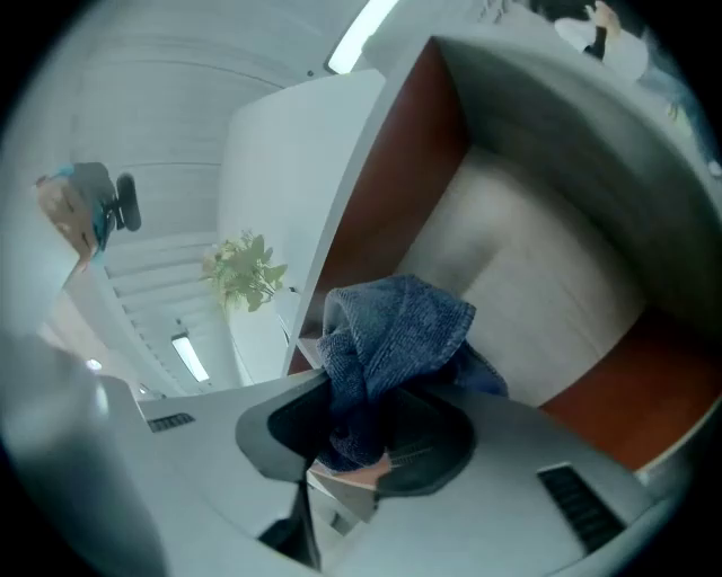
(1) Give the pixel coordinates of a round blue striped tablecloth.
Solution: Not found
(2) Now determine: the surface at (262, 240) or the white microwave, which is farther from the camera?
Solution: No white microwave in view
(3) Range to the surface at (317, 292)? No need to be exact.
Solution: 143 mm
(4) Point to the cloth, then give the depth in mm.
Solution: (396, 339), 79 mm
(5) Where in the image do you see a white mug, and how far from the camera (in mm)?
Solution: Not in view
